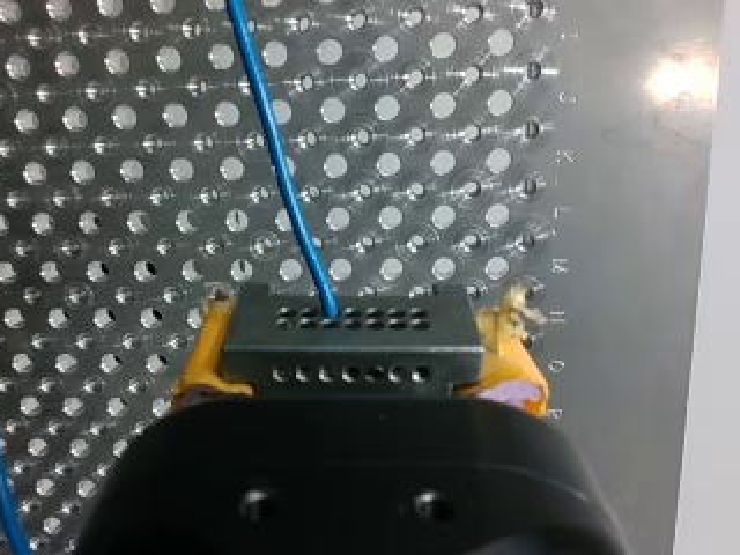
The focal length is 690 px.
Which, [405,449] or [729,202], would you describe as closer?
[405,449]

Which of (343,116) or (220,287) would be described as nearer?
(343,116)

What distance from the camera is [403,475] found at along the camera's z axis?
76 mm

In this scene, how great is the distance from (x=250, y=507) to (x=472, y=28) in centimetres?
21.0

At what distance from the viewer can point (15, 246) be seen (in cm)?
28.2

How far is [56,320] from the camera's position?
0.291 metres

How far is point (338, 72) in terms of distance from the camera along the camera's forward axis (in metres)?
0.253

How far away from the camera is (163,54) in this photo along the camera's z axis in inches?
10.10

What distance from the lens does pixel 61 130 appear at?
10.54 inches

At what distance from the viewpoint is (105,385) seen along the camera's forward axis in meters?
0.295

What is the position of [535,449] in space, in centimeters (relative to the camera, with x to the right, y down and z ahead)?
(1.9, 2.0, 8.1)

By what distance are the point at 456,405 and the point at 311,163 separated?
18.9 centimetres

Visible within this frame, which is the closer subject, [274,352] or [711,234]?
[274,352]

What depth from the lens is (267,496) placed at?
73 millimetres

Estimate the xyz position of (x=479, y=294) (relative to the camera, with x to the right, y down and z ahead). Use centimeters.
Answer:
(4.3, 0.7, 27.0)

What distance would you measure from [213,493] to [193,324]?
8.62 inches

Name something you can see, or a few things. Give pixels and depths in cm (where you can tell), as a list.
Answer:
- blue cable (283, 174)
- black connector (348, 331): 12.0 cm
- table (35, 174): 27.5 cm

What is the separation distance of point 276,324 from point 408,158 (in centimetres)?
14.9
